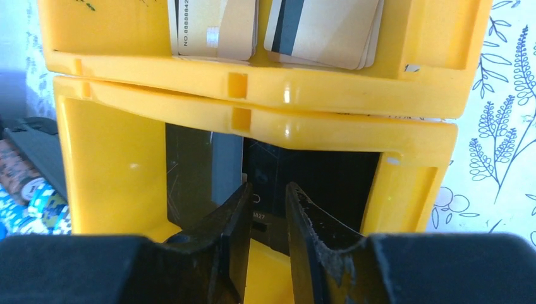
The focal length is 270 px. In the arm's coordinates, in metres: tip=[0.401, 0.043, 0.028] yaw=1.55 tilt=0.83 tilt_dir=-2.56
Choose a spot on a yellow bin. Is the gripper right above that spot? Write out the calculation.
Yellow bin: at (107, 44)
Spot straight below the gripper: (283, 181)
Offset right in the image ≈ -0.079 m
Offset up in the image ≈ 0.077 m
Image right, in the arm's axes = (cos(yaw), sin(yaw)) = (cos(1.55), sin(1.55)) = (0.021, 1.000)
Image up, in the arm's axes = (-sin(yaw), cos(yaw)) = (-1.000, 0.021)
Move = offset right × image right + offset up × image up = -0.079 × (0.021, 1.000) + 0.077 × (-1.000, 0.021) = (-0.079, -0.077) m
Target = tip + move = (0.401, 0.043) + (-0.079, -0.077) = (0.322, -0.034) m
Length of the move = √((-0.079)² + (-0.077)²) = 0.110 m
Lined up (within 0.02 m)? 0.110 ≥ 0.02, so no
